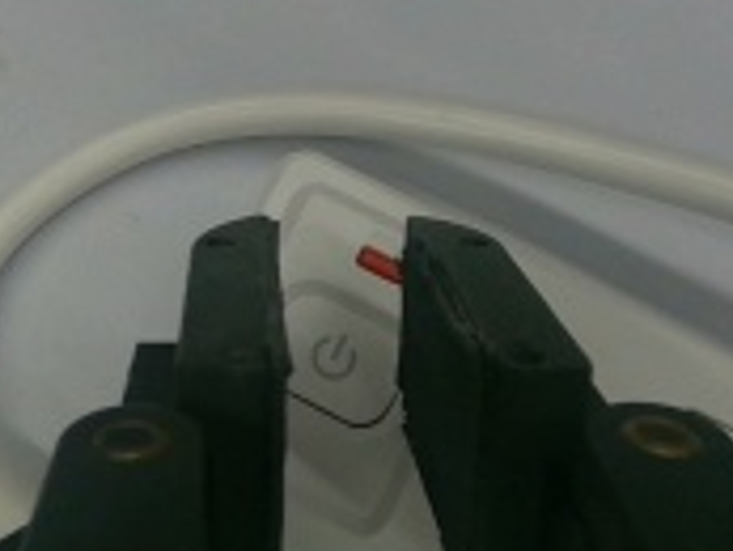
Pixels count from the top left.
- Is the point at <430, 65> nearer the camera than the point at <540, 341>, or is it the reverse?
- The point at <540, 341>
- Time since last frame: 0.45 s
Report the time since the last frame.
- The time since the last frame is 0.45 s.
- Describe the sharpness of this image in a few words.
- Slightly blurry and low-resolution.
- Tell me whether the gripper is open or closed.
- Open, with a gap between jaws.
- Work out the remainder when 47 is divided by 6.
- The remainder when 47 is divided by 6 is 5.
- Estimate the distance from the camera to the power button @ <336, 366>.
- 11.5 centimetres
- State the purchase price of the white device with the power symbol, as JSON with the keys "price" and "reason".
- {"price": null, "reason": "The photo can't show what the device cost."}
